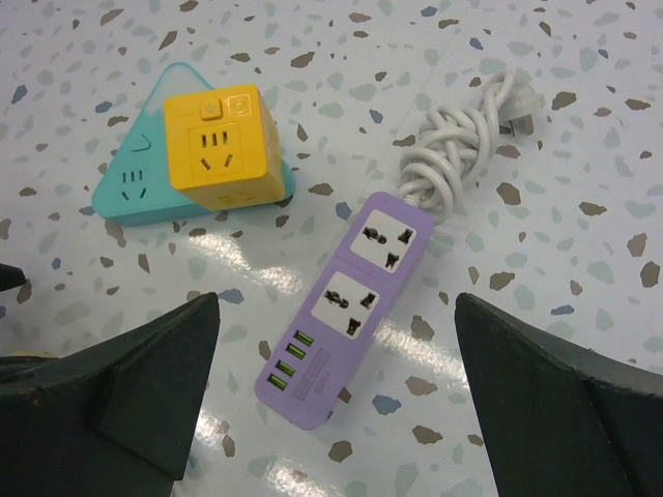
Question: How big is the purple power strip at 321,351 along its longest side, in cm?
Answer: around 15.6 centimetres

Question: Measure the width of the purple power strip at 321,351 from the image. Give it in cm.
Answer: It's about 4.8 centimetres across.

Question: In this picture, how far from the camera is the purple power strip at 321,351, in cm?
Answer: Roughly 25.3 centimetres from the viewpoint.

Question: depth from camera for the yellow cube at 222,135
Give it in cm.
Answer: Close to 23.9 centimetres.

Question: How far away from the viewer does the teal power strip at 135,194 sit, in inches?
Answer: I'd say 11.8 inches.

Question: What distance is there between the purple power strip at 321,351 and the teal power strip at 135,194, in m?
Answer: Best guess: 0.181 metres.

